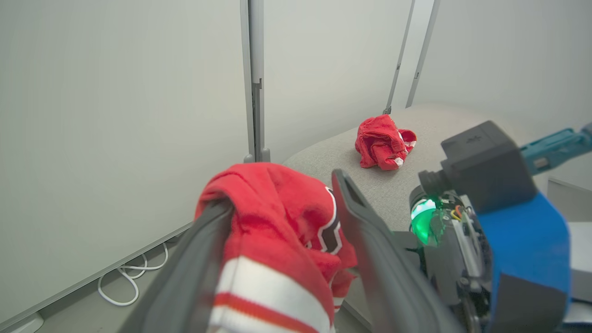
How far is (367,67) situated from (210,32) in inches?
32.83

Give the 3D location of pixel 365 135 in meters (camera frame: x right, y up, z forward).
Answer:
(0.157, 0.052, 0.504)

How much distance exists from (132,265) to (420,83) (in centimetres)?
160.8

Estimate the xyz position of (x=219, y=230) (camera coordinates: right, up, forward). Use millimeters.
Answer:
(-26, -24, 77)

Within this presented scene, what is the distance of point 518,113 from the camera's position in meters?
1.033

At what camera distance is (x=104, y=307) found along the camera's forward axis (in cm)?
57.4

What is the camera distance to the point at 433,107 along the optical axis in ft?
3.453

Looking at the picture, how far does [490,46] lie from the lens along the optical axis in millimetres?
1029

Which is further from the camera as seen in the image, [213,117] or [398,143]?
[213,117]

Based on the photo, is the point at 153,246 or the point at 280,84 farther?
the point at 280,84

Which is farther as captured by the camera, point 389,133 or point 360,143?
point 360,143

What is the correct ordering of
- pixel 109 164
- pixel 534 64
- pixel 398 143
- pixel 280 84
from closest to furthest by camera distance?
pixel 398 143 < pixel 109 164 < pixel 280 84 < pixel 534 64

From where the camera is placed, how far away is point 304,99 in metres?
0.922

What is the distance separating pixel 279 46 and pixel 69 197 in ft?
2.262

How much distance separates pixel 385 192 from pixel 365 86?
2.952 feet

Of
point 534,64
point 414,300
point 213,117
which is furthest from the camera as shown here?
point 534,64

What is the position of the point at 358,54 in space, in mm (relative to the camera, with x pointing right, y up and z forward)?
(296, 489, 1052)

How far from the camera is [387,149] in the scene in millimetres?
486

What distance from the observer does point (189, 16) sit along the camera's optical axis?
52.3cm

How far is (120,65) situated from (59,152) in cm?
21.8

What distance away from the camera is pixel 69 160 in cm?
45.6

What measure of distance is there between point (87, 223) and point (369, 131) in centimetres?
69.9

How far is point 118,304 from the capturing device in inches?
22.96
